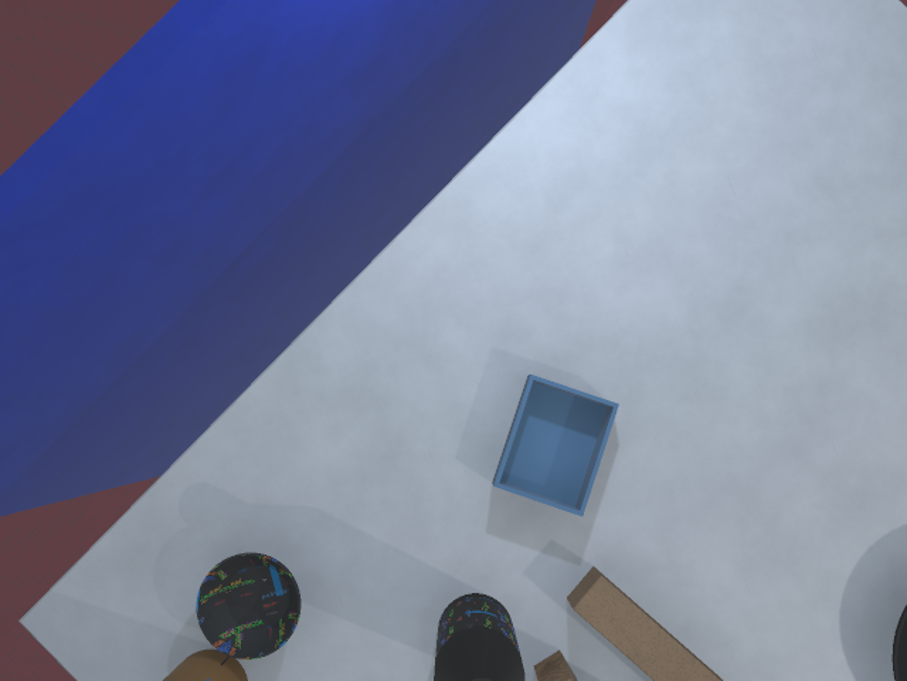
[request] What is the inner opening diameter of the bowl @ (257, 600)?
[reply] 8.3cm
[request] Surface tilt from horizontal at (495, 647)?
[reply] 62°
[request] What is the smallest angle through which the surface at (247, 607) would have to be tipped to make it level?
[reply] 0°
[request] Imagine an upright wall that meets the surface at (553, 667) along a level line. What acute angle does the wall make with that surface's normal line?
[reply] 90°
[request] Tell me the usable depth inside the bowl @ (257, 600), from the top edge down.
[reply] 3.1cm
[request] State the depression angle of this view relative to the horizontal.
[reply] 86°
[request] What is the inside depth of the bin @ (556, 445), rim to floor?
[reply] 2.9cm
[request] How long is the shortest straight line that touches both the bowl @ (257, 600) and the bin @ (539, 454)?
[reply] 18.1cm
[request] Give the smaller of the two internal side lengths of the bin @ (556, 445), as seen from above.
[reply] 7.1cm
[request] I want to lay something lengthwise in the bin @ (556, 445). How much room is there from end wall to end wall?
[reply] 9.1cm
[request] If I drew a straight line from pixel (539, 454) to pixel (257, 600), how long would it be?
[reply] 27.3cm
